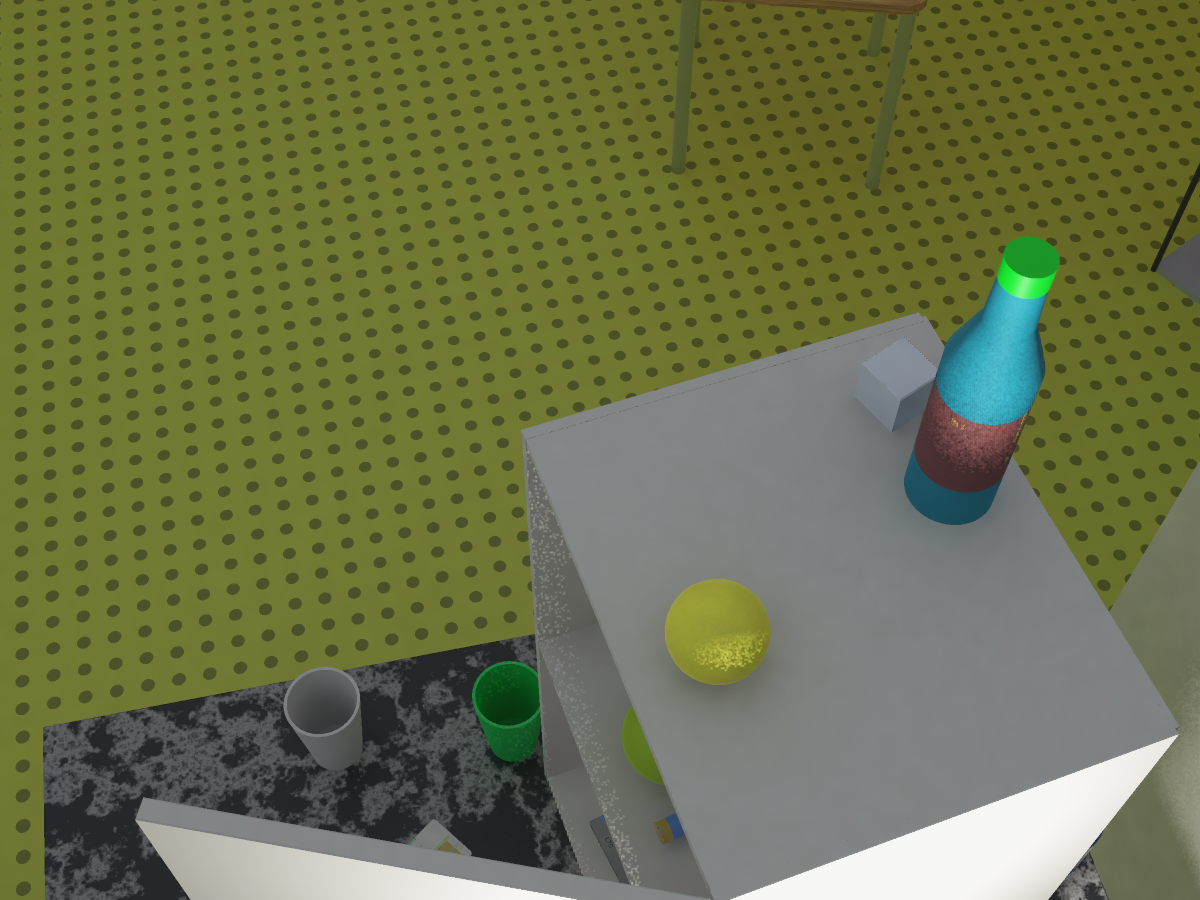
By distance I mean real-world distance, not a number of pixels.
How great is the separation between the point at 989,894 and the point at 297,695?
2.330 feet

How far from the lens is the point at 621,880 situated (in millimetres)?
1478

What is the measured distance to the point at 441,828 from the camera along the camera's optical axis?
1.52 m

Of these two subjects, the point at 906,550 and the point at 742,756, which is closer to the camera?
the point at 742,756

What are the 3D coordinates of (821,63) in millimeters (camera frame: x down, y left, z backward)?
(-805, -461, -3189)

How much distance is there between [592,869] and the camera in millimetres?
1494

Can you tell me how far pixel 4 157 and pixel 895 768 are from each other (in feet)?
8.62

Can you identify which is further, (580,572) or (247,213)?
(247,213)

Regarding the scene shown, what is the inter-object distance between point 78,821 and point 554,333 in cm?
145.7

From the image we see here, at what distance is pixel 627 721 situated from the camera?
1.20 metres

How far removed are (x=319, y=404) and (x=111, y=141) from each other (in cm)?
80.2

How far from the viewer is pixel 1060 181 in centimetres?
300.5

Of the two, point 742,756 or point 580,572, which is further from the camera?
point 580,572

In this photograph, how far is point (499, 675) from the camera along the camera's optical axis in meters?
1.52

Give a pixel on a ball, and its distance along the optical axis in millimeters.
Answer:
[717,631], 893 millimeters

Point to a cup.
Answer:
(508, 706)

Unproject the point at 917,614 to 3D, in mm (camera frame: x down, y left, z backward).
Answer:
(104, -201, -968)

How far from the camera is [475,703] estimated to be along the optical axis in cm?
148.3

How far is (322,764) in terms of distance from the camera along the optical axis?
1549 millimetres
